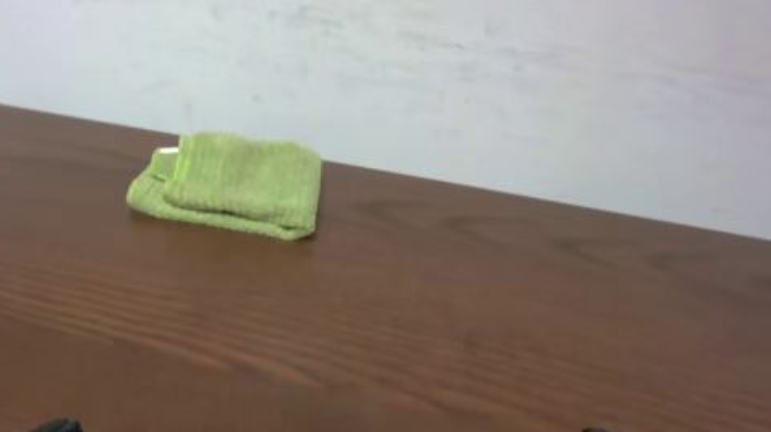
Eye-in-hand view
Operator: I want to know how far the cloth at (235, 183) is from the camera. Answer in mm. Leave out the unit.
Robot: 480
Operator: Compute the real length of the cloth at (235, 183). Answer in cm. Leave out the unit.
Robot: 16.2
